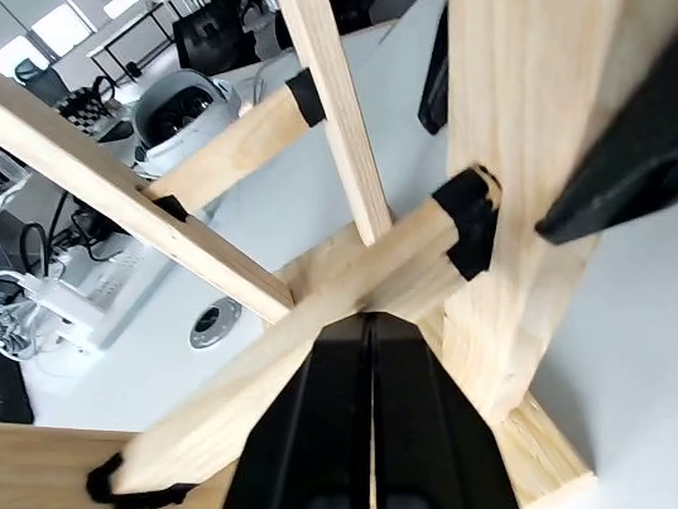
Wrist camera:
What distance is the spot at pixel (341, 308) from the camera at? No need to be exact. 11 cm
How far is the spot at pixel (341, 308) away from the spot at pixel (279, 303)? No need to be exact. 18 cm
The spot at pixel (504, 169) from the crossbar at (299, 337), distance? No need to be exact. 7 cm
The thick leg at (520, 155) and the crossbar at (299, 337): which of them is farther from the lens? the crossbar
The spot at pixel (383, 310) nearer to the lens than the spot at pixel (580, 485)? (Y/N) Y
